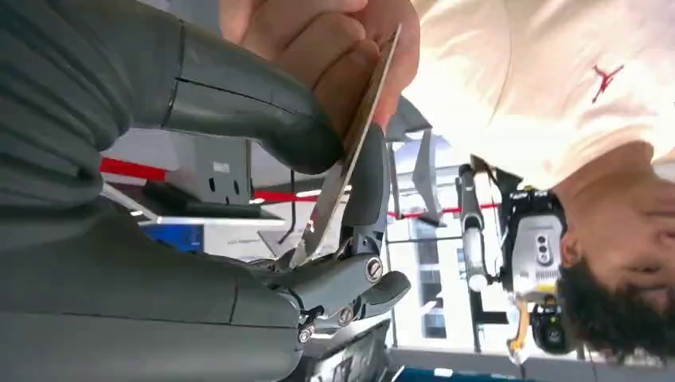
1. Give me the depth of the surface at (224, 189).
A. 1037 millimeters
B. 625 millimeters
A
2. depth from camera for the surface at (472, 197)
A. 3264 millimeters
B. 1612 millimeters
C. 796 millimeters
B
3. camera distance: the surface at (517, 275) less than the surface at (537, 76)?
A. Yes
B. No
B
4. Straight-line distance, the surface at (262, 215) to the surface at (220, 150)?
A. 245 millimeters
B. 485 millimeters
A
5. depth check: the surface at (220, 150) beyond the surface at (332, 356)?
A. No
B. Yes
A
6. What's the camera's distance to the surface at (262, 215)?
A. 522 millimeters
B. 1131 millimeters
B
